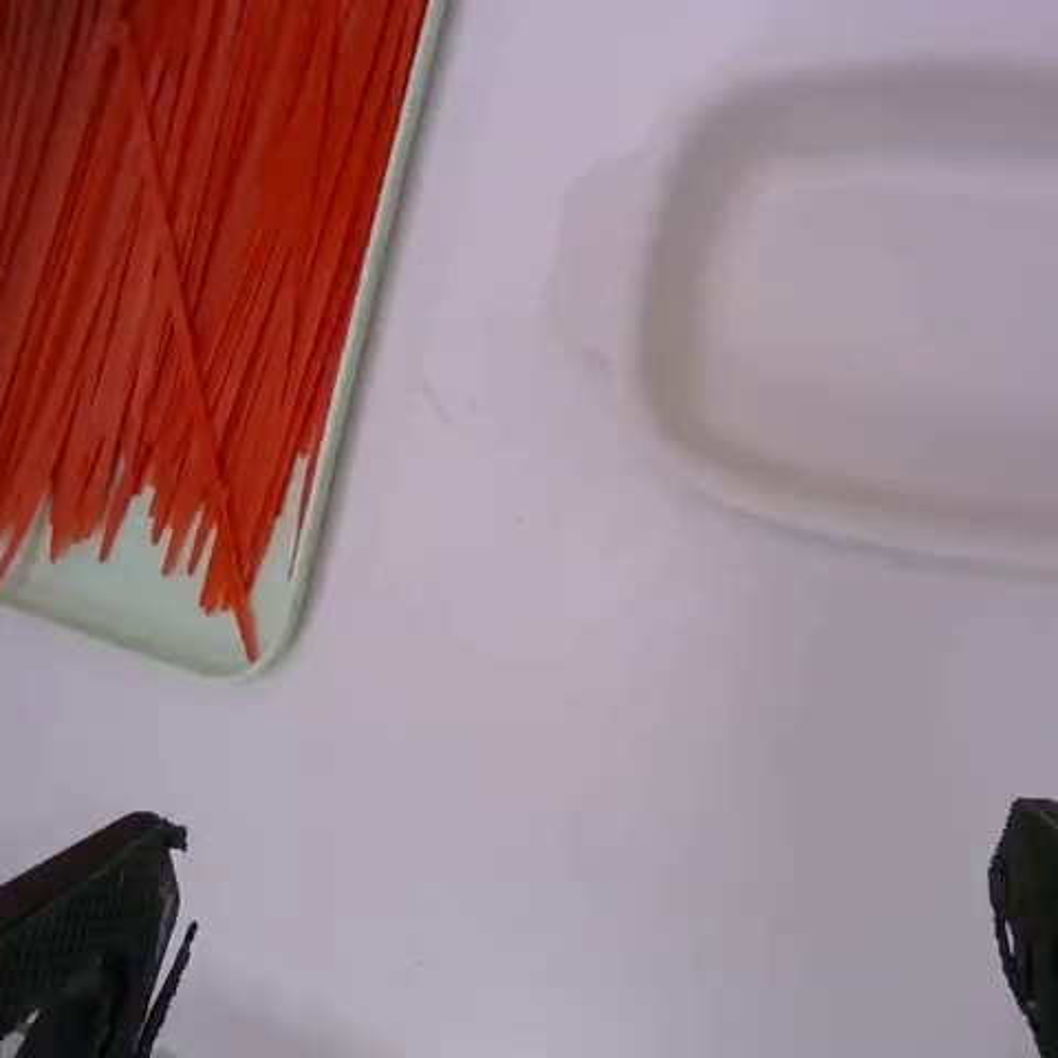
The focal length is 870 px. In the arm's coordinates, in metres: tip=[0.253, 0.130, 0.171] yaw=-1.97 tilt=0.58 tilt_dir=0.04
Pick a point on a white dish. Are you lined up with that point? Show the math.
White dish: pixel (935, 541)
Going straight down, the gripper lands at: (755, 678)
Error right in the picture ≈ 0.055 m
Error up in the picture ≈ 0.043 m
Picture right, in the arm's axes = (cos(yaw), sin(yaw)) = (cos(-1.97), sin(-1.97)) = (-0.389, -0.921)
Picture up, in the arm's axes = (-sin(yaw), cos(yaw)) = (0.921, -0.389)
Move = error right × picture right + error up × picture up = 0.055 × (-0.389, -0.921) + 0.043 × (0.921, -0.389) = (0.018, -0.067) m
Goal = tip + move = (0.253, 0.130) + (0.018, -0.067) = (0.271, 0.063) m
Length of the move = √(0.018² + (-0.067)²) = 0.069 m
Lined up (within 0.02 m)? 0.069 ≥ 0.02, so no
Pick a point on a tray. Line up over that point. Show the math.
Tray: pixel (144, 607)
Going straight down, the gripper lands at: (755, 678)
Error right in the picture ≈ -0.249 m
Error up in the picture ≈ 0.025 m
Picture right, in the arm's axes = (cos(yaw), sin(yaw)) = (cos(-1.97), sin(-1.97)) = (-0.389, -0.921)
Picture up, in the arm's axes = (-sin(yaw), cos(yaw)) = (0.921, -0.389)
Move = error right × picture right + error up × picture up = -0.249 × (-0.389, -0.921) + 0.025 × (0.921, -0.389) = (0.120, 0.220) m
Goal = tip + move = (0.253, 0.130) + (0.120, 0.220) = (0.373, 0.350) m
Length of the move = √(0.120² + 0.220²) = 0.251 m
Lined up already (within 0.02 m)? 0.251 ≥ 0.02, so no
